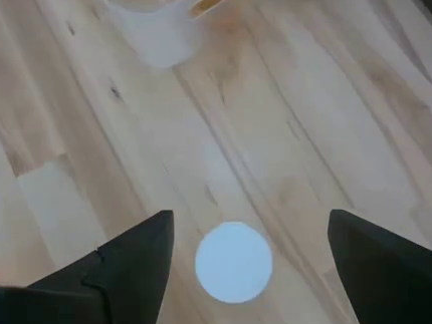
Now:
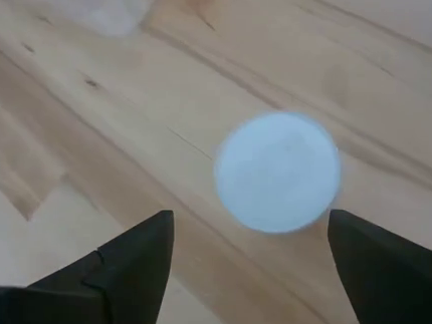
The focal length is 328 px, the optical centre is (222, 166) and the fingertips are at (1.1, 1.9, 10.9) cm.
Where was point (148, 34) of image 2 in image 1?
[175, 78]
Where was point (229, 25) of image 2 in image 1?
[236, 107]
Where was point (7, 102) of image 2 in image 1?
[32, 65]
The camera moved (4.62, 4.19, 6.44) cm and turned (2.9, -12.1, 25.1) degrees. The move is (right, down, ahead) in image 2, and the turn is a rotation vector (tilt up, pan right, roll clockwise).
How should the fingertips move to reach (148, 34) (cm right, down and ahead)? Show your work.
Same point in image 1: (175, 78)
Lens distortion: small
Corrected for the turn = (175, 78) rotated by (-2.9, 12.1, -25.1) degrees = (214, 109)
Parallax in y = 109 - 34 = 75 px
Pixels from centre = 109 - 166 = -57 px
Depth = (focal length * move down - pixels from centre * move ahead) / parallax = (328 * 4.19 - (-57) * 6.44) / 75 = (1374.32 - (-367.08)) / 75 = 1741.4 / 75 = 23.2 cm
Right of the camera = (x - centre x) * depth / focal length = (148 - 222) * 23.2 / 328 = -5.2 cm
Down from the camera = (y - centre y) * depth / focal length = (34 - 166) * 23.2 / 328 = -9.3 cm
From the fingertips = (right, down, depth) - fingertips = (-5.2, -9.3, 23.2) - (1.1, 1.9, 10.9) = (-6.3, -11.2, 12.3) cm
Between the fingers? no
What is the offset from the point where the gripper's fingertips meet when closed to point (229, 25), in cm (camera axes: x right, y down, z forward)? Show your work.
Same point in image 1: (236, 107)
Lens distortion: small
Corrected for the turn = (236, 107) rotated by (-2.9, 12.1, -25.1) degrees = (281, 107)
Parallax in y = 107 - 25 = 82 px
Pixels from centre = 107 - 166 = -59 px
Depth = (focal length * move down - pixels from centre * move ahead) / parallax = (328 * 4.19 - (-59) * 6.44) / 82 = (1374.32 - (-379.96)) / 82 = 1754.28 / 82 = 21.4 cm
Right of the camera = (x - centre x) * depth / focal length = (229 - 222) * 21.4 / 328 = 0.5 cm
Down from the camera = (y - centre y) * depth / focal length = (25 - 166) * 21.4 / 328 = -9.2 cm
From the fingertips = (right, down, depth) - fingertips = (0.5, -9.2, 21.4) - (1.1, 1.9, 10.9) = (-0.6, -11.1, 10.5) cm
Between the fingers? no
